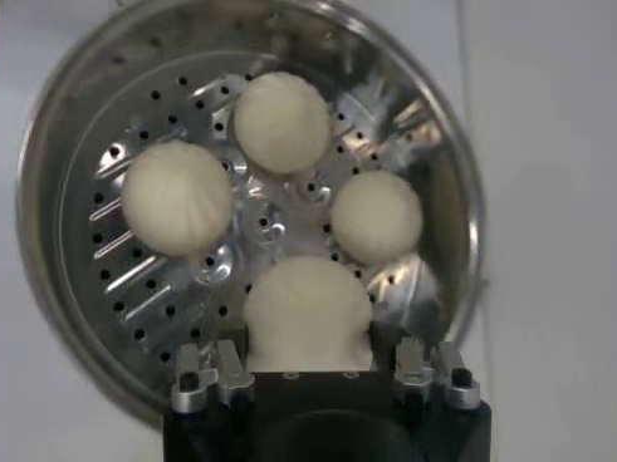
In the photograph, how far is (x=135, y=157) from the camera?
29.6 cm

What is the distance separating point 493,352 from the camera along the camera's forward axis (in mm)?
526

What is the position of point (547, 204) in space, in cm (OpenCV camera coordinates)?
(31.8, -3.6, 56.4)

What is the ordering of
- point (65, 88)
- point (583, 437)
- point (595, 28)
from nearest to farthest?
point (65, 88), point (583, 437), point (595, 28)

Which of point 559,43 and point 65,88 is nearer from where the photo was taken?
point 65,88

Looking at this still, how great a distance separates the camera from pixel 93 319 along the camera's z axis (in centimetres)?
25.4

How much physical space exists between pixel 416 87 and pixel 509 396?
15.75 inches

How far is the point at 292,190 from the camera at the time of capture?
0.330 m

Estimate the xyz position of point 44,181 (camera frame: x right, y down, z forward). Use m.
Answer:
(-0.150, -0.028, 0.229)

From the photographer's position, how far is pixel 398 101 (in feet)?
1.070

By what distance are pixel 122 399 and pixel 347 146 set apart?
0.246 metres

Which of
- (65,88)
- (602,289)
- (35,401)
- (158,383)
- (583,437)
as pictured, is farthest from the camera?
(602,289)

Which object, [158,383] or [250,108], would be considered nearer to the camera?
[158,383]

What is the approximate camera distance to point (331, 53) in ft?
1.069

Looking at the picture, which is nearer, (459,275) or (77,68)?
(77,68)

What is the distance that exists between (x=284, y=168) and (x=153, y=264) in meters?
0.116

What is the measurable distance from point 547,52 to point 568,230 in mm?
259

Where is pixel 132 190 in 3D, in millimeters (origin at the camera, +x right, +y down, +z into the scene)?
(-113, -26, 260)

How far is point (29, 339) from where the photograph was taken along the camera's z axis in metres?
0.371

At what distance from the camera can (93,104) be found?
27.6 centimetres

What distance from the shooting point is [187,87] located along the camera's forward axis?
1.052 ft

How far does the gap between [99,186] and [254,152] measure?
0.111 metres

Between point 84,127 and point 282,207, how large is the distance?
151 mm
